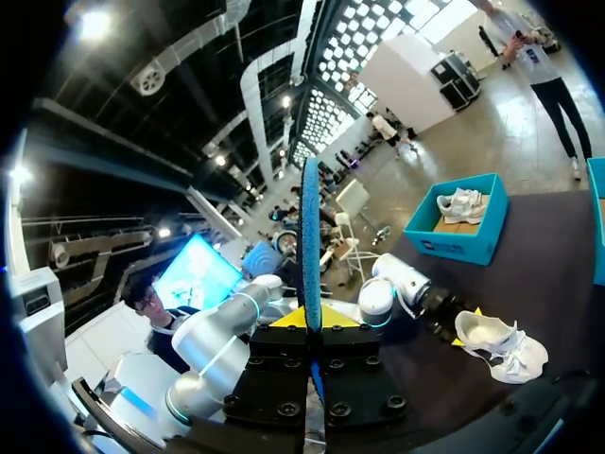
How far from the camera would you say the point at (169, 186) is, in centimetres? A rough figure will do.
The camera is 475 centimetres from the point at (169, 186).
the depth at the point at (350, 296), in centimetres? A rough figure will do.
Roughly 244 centimetres.
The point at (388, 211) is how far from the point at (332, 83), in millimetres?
Roughly 5895 millimetres in a straight line.
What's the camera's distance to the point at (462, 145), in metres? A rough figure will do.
It's about 2.56 metres away.
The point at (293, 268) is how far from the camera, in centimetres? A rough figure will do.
The depth is 270 centimetres.
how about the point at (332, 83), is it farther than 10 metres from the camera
No
